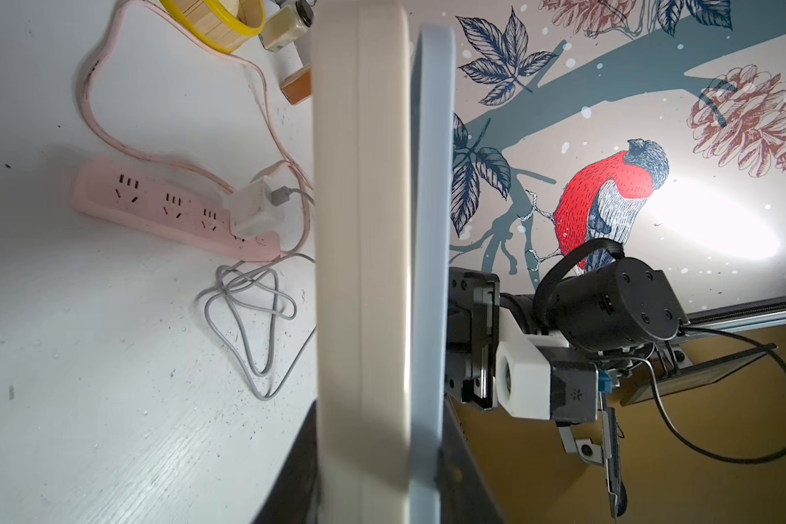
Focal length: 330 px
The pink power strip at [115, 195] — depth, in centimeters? Its depth is about 28.0 cm.
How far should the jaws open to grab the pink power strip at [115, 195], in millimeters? It's about 49 mm across.
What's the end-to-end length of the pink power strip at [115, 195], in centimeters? Roughly 24.1 cm at its longest.
